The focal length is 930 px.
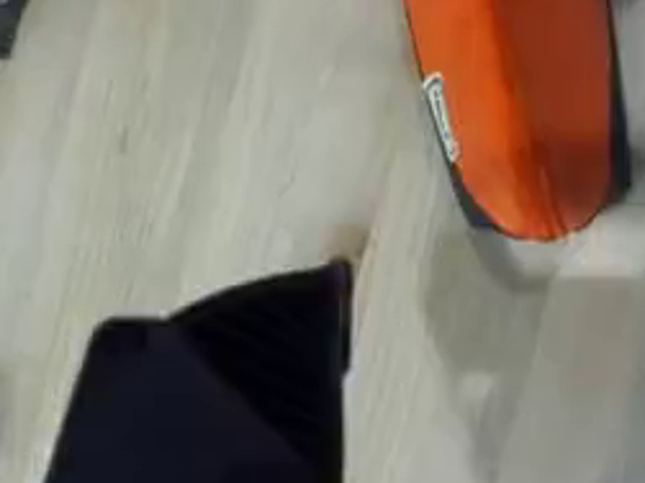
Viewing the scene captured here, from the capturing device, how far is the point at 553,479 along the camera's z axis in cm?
43.0

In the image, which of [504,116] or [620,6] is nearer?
[504,116]

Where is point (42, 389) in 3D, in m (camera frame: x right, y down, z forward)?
(-0.152, 0.080, 0.520)

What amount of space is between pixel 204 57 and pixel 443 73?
15.7cm

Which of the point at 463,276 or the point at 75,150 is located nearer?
the point at 463,276

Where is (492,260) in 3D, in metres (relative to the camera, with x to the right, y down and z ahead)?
(0.080, 0.009, 0.439)

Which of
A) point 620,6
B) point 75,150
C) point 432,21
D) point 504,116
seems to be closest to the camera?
point 504,116

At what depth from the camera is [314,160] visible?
0.468 m

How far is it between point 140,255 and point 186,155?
0.059 metres

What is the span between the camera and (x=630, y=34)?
0.418 meters

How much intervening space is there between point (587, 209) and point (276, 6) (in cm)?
19.5

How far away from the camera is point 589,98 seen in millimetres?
367

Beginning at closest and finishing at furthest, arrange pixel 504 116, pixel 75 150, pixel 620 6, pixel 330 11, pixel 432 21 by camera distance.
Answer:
pixel 504 116
pixel 432 21
pixel 620 6
pixel 330 11
pixel 75 150

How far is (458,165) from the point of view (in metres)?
0.398

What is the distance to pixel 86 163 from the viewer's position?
51.1 centimetres

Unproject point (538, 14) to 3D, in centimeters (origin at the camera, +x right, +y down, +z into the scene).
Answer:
(8.2, -8.6, 34.9)

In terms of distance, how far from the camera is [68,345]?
0.514 meters

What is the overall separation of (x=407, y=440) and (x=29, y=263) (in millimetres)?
230

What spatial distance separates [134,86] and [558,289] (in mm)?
245

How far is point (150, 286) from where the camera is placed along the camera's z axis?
498 millimetres

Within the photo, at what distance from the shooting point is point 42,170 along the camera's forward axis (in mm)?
520
